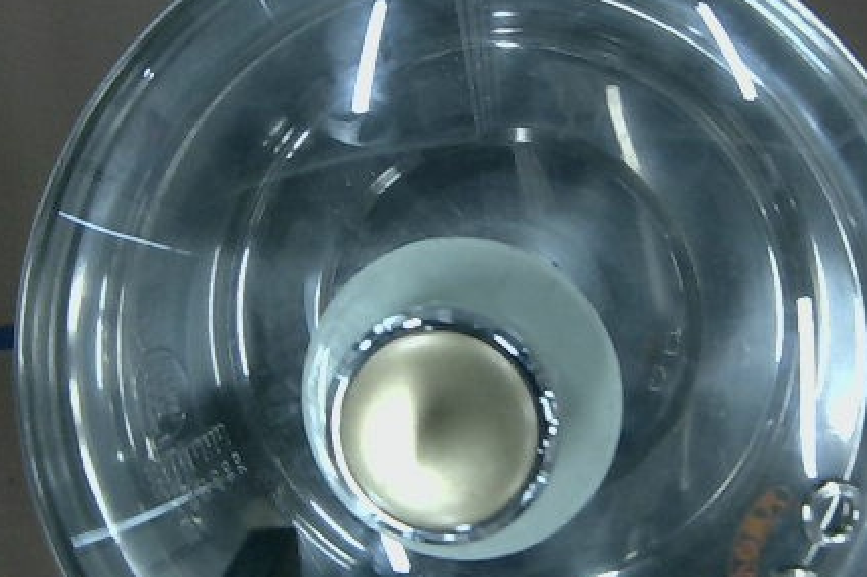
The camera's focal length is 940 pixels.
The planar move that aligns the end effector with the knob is 1.0 inches to the left and 0.6 inches up.
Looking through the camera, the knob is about 6.9 inches away.
